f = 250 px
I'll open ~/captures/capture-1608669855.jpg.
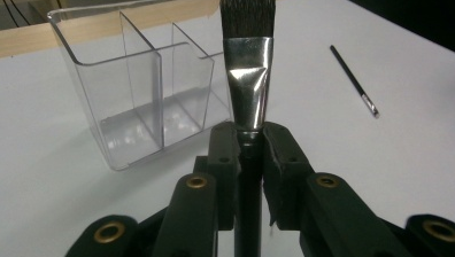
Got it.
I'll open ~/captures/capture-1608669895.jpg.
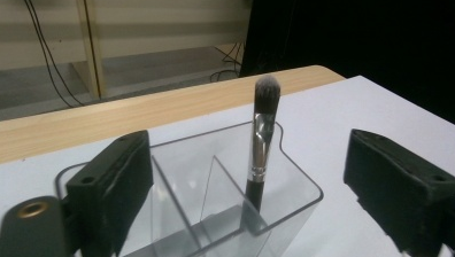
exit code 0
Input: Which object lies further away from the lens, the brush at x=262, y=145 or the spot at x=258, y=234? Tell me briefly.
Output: Farther: the brush at x=262, y=145
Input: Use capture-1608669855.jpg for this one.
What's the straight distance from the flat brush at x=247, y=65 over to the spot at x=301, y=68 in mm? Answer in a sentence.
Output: That's roughly 280 millimeters.
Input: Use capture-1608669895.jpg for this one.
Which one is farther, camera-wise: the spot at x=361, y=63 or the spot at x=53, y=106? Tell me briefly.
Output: The spot at x=53, y=106, by depth.
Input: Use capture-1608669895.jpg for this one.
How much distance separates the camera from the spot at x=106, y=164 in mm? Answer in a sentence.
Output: The spot at x=106, y=164 sits about 72 millimeters away.
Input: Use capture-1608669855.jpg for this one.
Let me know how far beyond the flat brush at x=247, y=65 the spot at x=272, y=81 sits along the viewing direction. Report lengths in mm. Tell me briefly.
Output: 228 millimeters.
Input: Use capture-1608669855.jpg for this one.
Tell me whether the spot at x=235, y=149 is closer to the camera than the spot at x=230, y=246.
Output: Yes
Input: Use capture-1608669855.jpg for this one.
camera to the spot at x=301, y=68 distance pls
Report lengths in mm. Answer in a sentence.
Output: It's about 337 millimeters away.
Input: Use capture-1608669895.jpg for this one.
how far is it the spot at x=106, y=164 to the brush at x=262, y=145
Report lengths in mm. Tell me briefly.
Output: Roughly 105 millimeters in a straight line.
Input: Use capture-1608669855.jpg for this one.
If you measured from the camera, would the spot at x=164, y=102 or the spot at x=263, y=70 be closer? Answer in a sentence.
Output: The spot at x=263, y=70 is nearer the lens.
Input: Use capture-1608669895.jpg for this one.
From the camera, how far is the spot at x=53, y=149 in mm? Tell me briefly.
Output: Close to 264 millimeters.
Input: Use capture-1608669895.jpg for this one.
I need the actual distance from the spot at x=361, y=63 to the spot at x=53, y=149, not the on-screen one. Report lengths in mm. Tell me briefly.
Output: Estimated: 1169 millimeters.
